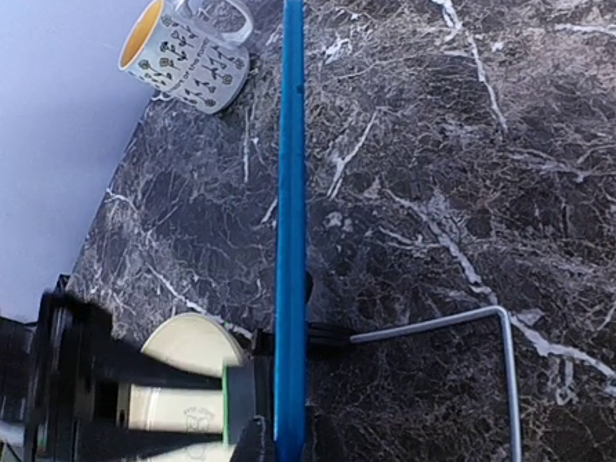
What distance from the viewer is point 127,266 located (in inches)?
21.93

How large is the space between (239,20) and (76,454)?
52.0 centimetres

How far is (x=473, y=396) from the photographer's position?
22.0 cm

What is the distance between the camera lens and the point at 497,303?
0.23 m

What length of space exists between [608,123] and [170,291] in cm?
40.5

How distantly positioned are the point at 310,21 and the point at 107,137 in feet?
1.45

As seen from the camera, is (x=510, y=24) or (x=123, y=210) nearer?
(x=510, y=24)

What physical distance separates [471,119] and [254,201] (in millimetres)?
201

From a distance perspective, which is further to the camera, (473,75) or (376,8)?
(376,8)

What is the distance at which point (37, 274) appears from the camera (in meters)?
0.73

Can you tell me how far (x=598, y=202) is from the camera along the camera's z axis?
20.1 cm

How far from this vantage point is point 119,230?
614mm

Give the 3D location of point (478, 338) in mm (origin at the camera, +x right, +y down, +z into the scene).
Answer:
(87, 56, 229)

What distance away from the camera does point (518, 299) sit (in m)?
0.22

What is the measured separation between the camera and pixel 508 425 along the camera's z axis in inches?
7.93

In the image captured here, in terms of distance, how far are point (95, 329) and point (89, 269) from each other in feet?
1.69

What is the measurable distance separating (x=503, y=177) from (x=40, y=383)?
257mm

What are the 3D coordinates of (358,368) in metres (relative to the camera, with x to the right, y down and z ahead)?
(0.030, 0.082, 0.276)

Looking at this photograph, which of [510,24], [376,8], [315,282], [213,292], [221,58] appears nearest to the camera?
[510,24]

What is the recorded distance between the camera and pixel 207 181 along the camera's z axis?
18.69 inches

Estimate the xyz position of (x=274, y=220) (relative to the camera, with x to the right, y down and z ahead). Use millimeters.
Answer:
(-27, -8, 375)

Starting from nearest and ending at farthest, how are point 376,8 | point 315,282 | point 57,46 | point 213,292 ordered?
point 315,282 < point 376,8 < point 213,292 < point 57,46

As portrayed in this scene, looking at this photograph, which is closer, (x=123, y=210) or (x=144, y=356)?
(x=144, y=356)
